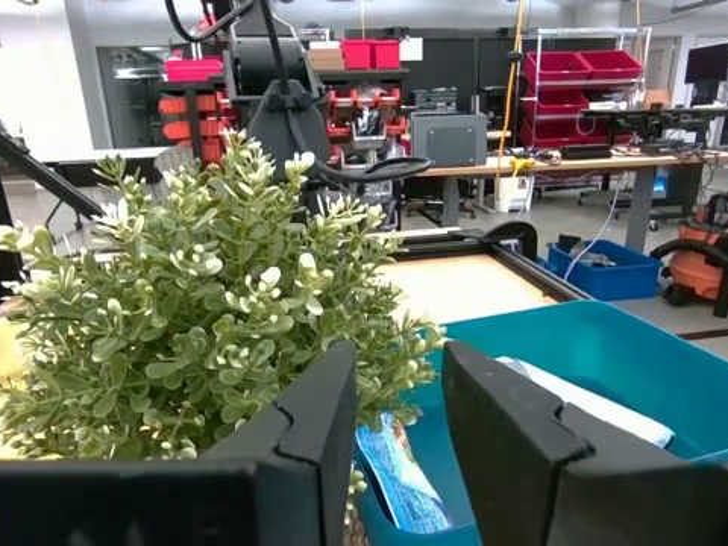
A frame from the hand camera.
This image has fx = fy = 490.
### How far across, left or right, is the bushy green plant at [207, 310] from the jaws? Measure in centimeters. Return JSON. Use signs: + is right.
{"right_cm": -6}

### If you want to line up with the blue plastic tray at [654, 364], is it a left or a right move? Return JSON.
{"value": "right"}

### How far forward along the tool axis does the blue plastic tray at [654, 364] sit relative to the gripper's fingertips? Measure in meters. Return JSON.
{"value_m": 0.23}

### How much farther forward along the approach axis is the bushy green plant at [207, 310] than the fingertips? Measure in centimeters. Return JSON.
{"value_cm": 6}

